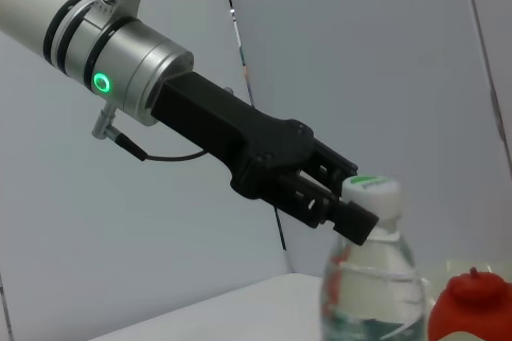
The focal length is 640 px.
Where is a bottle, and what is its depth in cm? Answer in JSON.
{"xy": [368, 287], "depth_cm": 40.1}
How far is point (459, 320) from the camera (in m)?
0.502
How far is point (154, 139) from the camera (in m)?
0.922
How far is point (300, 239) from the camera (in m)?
0.938
